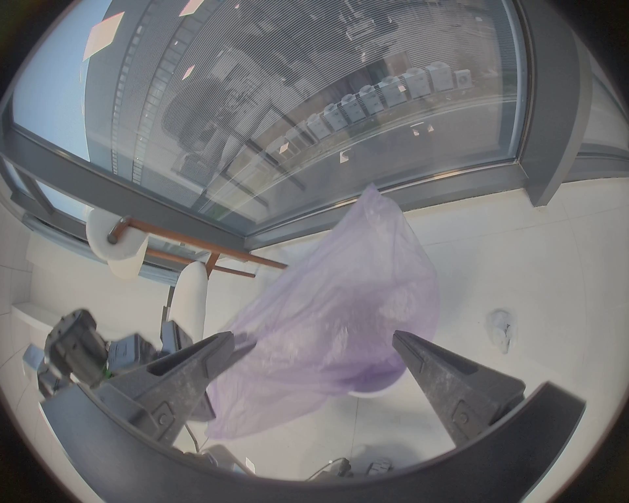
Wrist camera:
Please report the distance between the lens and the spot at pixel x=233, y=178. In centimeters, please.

58.6cm.

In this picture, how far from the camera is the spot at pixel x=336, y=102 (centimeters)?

31.7cm.

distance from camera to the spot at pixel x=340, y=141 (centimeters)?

42.4cm.

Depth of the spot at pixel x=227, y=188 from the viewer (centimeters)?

63.6cm.

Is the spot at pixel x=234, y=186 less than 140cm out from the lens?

Yes.

